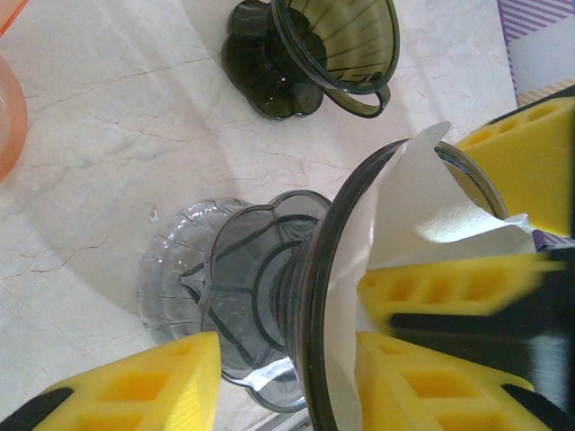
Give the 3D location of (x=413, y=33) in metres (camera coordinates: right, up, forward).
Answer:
(0.152, 0.212, 0.405)

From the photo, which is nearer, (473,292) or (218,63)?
(473,292)

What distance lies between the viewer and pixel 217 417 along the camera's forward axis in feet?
0.773

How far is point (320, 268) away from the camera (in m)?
0.085

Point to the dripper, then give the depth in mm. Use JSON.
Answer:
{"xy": [260, 296], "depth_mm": 150}

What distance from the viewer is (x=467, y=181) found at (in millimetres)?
117

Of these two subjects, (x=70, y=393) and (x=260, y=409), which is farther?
(x=260, y=409)

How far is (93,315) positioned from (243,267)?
109 mm

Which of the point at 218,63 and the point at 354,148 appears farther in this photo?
the point at 354,148

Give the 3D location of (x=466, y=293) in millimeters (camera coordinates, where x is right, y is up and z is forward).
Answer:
(43, -18, 82)

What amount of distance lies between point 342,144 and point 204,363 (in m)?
0.277

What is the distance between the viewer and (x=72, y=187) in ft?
0.649

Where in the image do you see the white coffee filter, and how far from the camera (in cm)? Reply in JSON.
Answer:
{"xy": [404, 206], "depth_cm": 9.9}

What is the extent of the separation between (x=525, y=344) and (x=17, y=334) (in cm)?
21.7

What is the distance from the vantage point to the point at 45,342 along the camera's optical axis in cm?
18.5

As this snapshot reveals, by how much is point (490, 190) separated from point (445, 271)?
4.9 cm

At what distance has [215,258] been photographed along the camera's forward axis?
14.6cm

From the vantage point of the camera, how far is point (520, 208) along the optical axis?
15.0 cm

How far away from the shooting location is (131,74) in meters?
0.221
